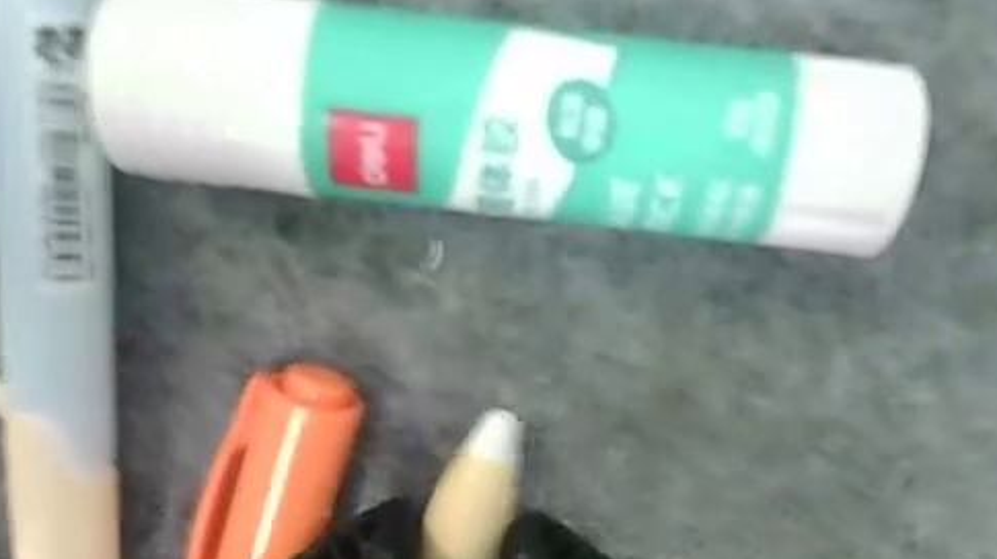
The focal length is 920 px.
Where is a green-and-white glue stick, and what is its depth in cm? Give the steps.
Location: (303, 95)
Endpoints: (89, 71), (921, 167)
Size in the image = sqrt((921 - 89)^2 + (167 - 71)^2) = 838 px
Real size: about 8.2 cm
Distance from the camera = focal length * real size / size in the image = 920 * 8.2 / 838 = 9.0 cm
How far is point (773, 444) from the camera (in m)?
0.118
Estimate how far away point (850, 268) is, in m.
0.112
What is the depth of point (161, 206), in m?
0.112
